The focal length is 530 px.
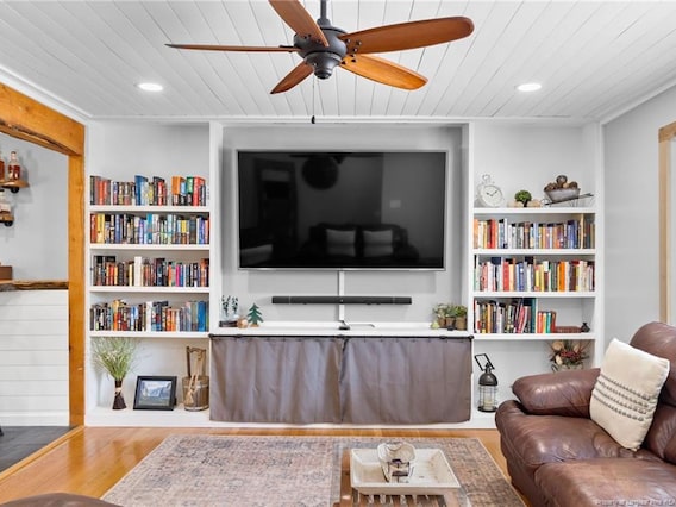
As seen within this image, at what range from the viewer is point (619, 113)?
393 centimetres

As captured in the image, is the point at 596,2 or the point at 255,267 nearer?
the point at 596,2

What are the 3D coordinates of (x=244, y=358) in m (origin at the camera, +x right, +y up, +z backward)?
(-0.74, -0.83, -4.19)

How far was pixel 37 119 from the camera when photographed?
12.0ft

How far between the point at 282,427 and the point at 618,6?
3500 mm

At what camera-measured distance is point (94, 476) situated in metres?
3.27

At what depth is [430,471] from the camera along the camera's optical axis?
2330mm

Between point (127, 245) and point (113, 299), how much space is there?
0.59 m

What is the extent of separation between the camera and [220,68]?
125 inches

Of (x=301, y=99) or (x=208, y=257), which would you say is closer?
(x=301, y=99)

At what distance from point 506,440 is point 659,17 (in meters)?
2.20

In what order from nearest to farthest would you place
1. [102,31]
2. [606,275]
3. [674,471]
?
[674,471] → [102,31] → [606,275]

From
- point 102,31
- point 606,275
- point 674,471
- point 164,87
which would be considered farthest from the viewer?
point 606,275

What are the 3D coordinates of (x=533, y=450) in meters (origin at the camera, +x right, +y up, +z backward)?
(0.90, -0.91, -2.44)

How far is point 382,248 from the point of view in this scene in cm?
434

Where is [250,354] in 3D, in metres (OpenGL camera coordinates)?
(-0.69, -0.79, -4.19)

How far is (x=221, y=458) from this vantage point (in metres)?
3.50

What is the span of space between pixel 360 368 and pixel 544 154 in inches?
94.3

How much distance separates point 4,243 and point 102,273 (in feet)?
3.28

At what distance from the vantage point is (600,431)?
2.60m

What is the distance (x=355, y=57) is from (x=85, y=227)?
10.1 feet

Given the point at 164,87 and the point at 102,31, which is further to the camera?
the point at 164,87

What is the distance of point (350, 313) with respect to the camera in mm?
4538
